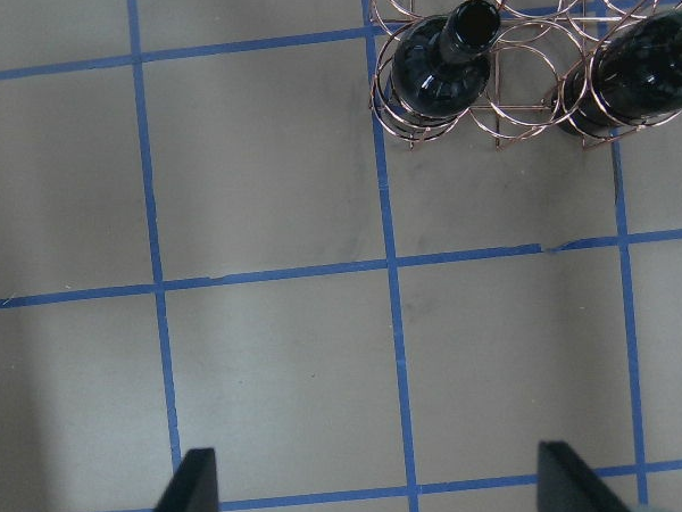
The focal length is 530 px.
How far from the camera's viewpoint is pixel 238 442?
558mm

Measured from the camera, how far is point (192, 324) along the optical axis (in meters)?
0.56

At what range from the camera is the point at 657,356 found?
55.1cm

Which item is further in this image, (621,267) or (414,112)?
(621,267)

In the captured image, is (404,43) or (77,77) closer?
(404,43)

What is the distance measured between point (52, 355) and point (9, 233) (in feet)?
0.45

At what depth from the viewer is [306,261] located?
553 millimetres

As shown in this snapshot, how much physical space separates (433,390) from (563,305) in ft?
0.53

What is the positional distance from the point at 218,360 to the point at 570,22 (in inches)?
19.72

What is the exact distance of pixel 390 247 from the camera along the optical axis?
1.811ft

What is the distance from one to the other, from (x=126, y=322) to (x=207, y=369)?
9.9 cm

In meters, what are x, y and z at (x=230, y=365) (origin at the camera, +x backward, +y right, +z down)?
(-0.556, -0.117, 0.116)

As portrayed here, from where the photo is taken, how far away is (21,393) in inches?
22.01

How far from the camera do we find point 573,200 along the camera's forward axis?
1.802 ft

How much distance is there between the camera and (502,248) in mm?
551

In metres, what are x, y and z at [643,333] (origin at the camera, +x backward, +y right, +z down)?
(-0.551, 0.315, 0.081)

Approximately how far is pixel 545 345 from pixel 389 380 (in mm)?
166

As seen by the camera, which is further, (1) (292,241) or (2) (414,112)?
(1) (292,241)

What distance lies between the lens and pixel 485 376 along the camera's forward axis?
554 mm

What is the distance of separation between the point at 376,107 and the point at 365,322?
0.726 ft

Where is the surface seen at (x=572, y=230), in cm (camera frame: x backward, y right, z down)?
(-55.0, 23.9, -2.6)
